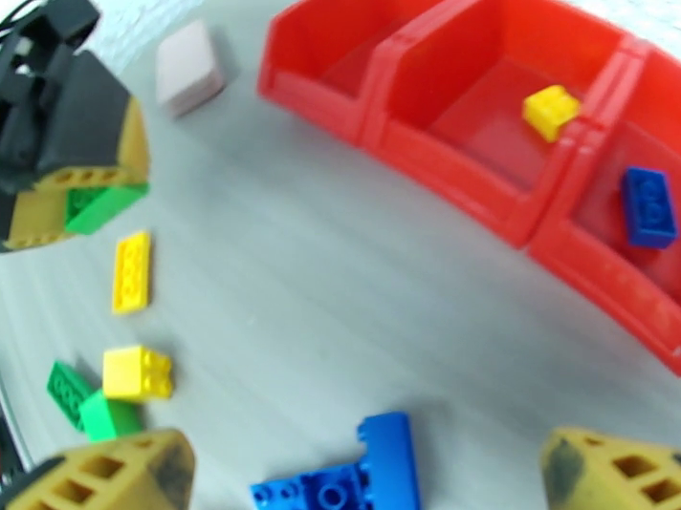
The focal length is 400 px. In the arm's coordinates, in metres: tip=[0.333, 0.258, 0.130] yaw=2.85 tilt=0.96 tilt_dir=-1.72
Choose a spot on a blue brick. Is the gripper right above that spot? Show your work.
Blue brick: pixel (648, 205)
Where the gripper would land: (420, 452)
Error right in the image ≈ 0.153 m
Error up in the image ≈ 0.123 m
Image right, in the arm's axes = (cos(yaw), sin(yaw)) = (cos(2.85), sin(2.85)) = (-0.958, 0.287)
Image up, in the arm's axes = (-sin(yaw), cos(yaw)) = (-0.287, -0.958)
Move = error right · image right + error up · image up = 0.153 · (-0.958, 0.287) + 0.123 · (-0.287, -0.958) = (-0.182, -0.074) m
New position = tip + move = (0.333, 0.258) + (-0.182, -0.074) = (0.151, 0.184) m
Length of the move = √((-0.182)² + (-0.074)²) = 0.196 m
Lined up (within 0.02 m)? 0.196 ≥ 0.02, so no
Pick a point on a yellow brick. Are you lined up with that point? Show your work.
Yellow brick: pixel (551, 111)
Where the gripper would land: (420, 452)
Error right in the image ≈ 0.107 m
Error up in the image ≈ 0.207 m
Image right, in the arm's axes = (cos(yaw), sin(yaw)) = (cos(2.85), sin(2.85)) = (-0.958, 0.287)
Image up, in the arm's axes = (-sin(yaw), cos(yaw)) = (-0.287, -0.958)
Move = error right · image right + error up · image up = 0.107 · (-0.958, 0.287) + 0.207 · (-0.287, -0.958) = (-0.162, -0.168) m
New position = tip + move = (0.333, 0.258) + (-0.162, -0.168) = (0.171, 0.090) m
Length of the move = √((-0.162)² + (-0.168)²) = 0.233 m
Lined up (within 0.02 m)? 0.233 ≥ 0.02, so no
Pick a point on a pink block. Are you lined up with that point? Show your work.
Pink block: pixel (190, 68)
Where the gripper would land: (420, 452)
Error right in the image ≈ -0.208 m
Error up in the image ≈ 0.337 m
Image right, in the arm's axes = (cos(yaw), sin(yaw)) = (cos(2.85), sin(2.85)) = (-0.958, 0.287)
Image up, in the arm's axes = (-sin(yaw), cos(yaw)) = (-0.287, -0.958)
Move = error right · image right + error up · image up = -0.208 · (-0.958, 0.287) + 0.337 · (-0.287, -0.958) = (0.103, -0.383) m
New position = tip + move = (0.333, 0.258) + (0.103, -0.383) = (0.436, -0.125) m
Length of the move = √(0.103² + (-0.383)²) = 0.397 m
Lined up (within 0.02 m)? 0.397 ≥ 0.02, so no
